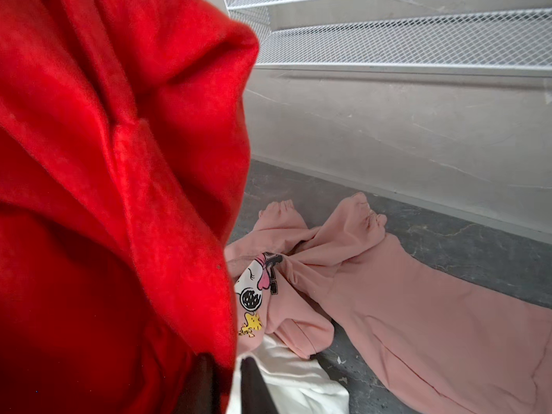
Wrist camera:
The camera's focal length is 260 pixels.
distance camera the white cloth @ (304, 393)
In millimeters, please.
346 millimeters

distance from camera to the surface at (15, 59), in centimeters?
5.5 centimeters

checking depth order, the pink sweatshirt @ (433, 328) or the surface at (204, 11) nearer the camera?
the surface at (204, 11)

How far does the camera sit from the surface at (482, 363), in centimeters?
39.2 centimeters

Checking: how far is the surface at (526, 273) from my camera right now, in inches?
19.0 inches

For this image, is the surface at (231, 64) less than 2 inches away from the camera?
no

